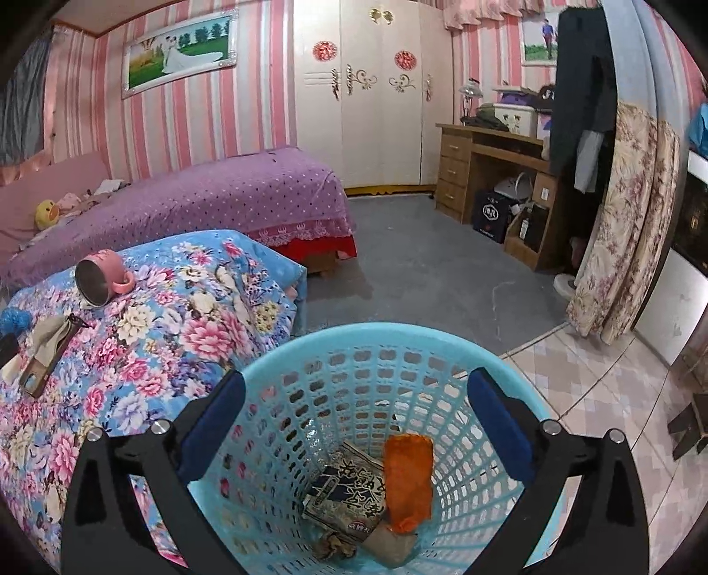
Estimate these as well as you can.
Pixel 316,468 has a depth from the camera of 0.287 meters.
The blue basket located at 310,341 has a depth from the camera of 0.223 meters.
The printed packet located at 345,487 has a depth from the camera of 0.268 meters.
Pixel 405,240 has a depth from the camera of 1.613 meters.
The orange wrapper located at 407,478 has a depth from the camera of 0.268 meters.
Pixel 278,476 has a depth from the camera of 0.224 meters.
